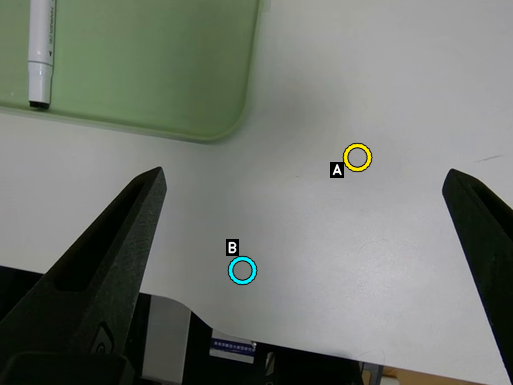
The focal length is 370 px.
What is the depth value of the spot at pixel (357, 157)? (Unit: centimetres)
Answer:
29.8 centimetres.
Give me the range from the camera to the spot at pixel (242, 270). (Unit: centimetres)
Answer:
31.9 centimetres.
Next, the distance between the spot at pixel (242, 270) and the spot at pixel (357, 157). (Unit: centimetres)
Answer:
13.7 centimetres.
